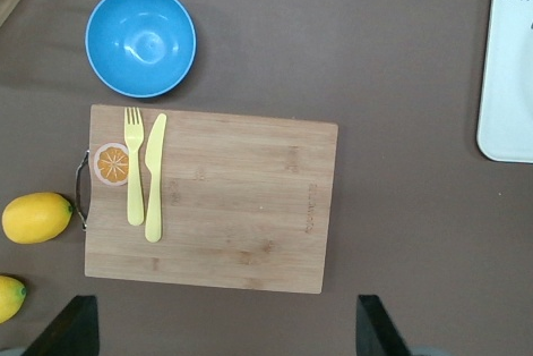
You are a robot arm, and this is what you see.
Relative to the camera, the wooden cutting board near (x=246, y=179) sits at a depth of 593 millimeters.
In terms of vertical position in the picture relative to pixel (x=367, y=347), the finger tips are further up.
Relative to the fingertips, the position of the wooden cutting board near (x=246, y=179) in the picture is higher.
